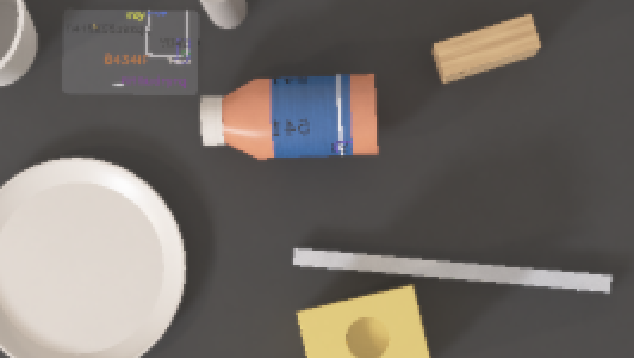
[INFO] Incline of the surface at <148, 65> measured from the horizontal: 0°
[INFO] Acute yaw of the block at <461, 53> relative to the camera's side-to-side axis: 17°
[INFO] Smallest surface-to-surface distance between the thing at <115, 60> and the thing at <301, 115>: 17 mm
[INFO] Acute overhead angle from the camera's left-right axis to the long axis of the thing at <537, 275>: 5°
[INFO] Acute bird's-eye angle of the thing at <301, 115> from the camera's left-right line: 2°
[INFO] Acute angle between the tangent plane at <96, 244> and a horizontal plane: 0°
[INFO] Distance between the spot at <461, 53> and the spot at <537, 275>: 146 mm
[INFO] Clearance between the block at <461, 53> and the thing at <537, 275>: 112 mm
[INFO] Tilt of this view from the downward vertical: 5°
